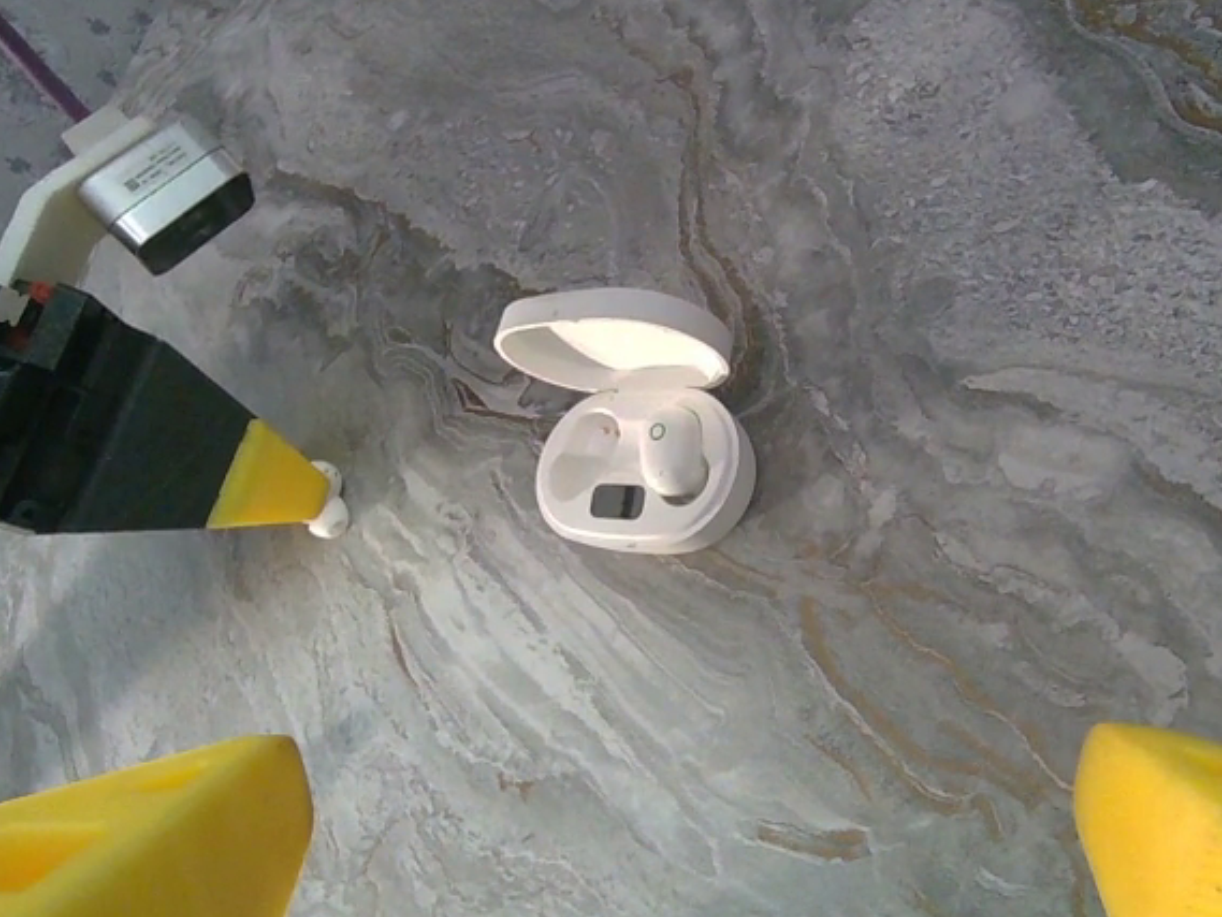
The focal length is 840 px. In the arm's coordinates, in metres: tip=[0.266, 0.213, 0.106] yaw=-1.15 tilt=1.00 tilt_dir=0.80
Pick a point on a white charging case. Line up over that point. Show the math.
White charging case: at (638, 454)
Going straight down, the gripper lands at: (925, 806)
Offset right in the image ≈ -0.050 m
Offset up in the image ≈ 0.078 m
Image right, in the arm's axes = (cos(yaw), sin(yaw)) = (cos(-1.15), sin(-1.15)) = (0.408, -0.913)
Image up, in the arm's axes = (-sin(yaw), cos(yaw)) = (0.913, 0.408)
Move = offset right * image right + offset up * image up = -0.050 * (0.408, -0.913) + 0.078 * (0.913, 0.408) = (0.051, 0.077) m
New position = tip + move = (0.266, 0.213) + (0.051, 0.077) = (0.317, 0.290) m
Length of the move = sqrt(0.051^2 + 0.077^2) = 0.092 m
Lined up before the move (within 0.02 m)? 0.092 >= 0.02, so no
